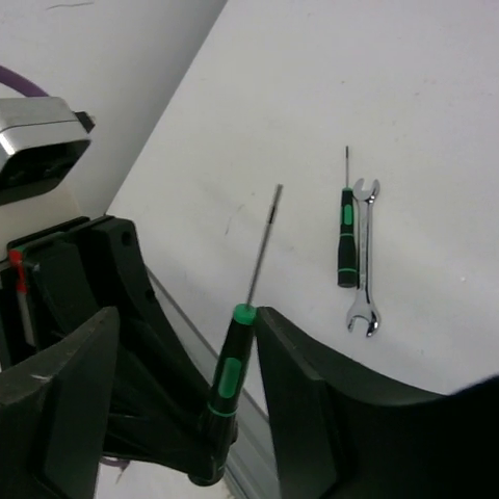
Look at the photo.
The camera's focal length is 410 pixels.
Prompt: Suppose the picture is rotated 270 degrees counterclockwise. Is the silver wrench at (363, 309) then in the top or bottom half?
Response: bottom

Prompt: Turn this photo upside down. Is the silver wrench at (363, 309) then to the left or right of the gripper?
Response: left

